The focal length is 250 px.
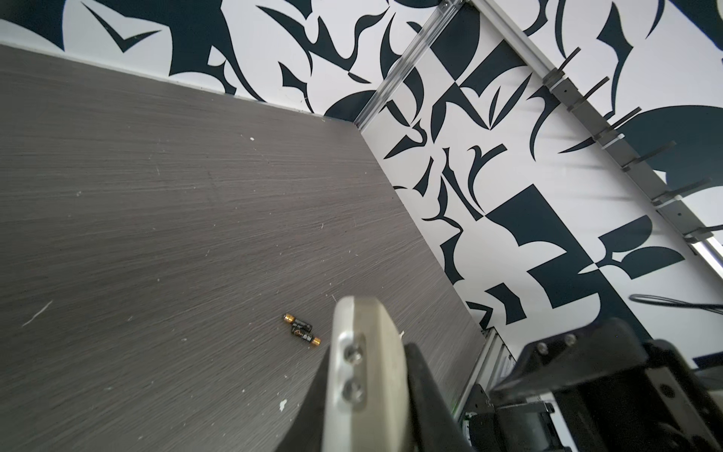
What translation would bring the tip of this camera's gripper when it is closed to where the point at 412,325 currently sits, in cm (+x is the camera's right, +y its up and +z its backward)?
(8.6, -15.5, -41.7)

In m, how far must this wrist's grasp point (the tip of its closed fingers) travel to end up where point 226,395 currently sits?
0.268

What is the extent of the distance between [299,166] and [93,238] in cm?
33.4

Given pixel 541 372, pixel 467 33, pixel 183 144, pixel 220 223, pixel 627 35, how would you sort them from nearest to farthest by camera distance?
pixel 541 372, pixel 220 223, pixel 183 144, pixel 627 35, pixel 467 33

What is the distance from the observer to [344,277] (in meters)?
0.461

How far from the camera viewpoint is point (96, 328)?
0.237 meters

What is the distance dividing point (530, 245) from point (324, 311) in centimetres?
52.4

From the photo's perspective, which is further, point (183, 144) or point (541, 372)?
point (183, 144)

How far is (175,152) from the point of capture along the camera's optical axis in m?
0.378

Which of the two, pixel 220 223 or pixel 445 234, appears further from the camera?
pixel 445 234

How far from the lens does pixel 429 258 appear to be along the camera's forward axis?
2.252 ft

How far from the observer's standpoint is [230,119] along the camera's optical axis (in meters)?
0.486

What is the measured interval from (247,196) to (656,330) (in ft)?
2.712

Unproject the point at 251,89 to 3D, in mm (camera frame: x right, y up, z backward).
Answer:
(-268, 266, -567)

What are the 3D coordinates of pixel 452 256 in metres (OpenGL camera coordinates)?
(0.244, -0.112, -0.748)

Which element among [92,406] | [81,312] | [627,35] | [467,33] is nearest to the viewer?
[92,406]

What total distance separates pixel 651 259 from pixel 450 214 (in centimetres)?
41.1

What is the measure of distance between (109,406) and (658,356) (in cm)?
40.1

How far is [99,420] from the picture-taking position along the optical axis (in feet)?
0.695

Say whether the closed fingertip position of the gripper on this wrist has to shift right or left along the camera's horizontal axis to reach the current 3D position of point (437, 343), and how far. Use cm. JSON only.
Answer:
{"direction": "right", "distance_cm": 14.0}

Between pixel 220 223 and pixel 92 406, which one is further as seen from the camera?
pixel 220 223

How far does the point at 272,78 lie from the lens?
57.4 cm

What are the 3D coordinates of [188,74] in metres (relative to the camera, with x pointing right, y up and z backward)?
(-0.343, 0.248, -0.475)

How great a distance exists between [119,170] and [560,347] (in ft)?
1.577

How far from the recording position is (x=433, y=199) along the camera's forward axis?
2.499 feet

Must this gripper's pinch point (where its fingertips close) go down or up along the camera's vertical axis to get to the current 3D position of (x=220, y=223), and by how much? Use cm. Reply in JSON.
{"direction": "up", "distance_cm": 4.1}

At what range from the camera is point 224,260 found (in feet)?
1.125
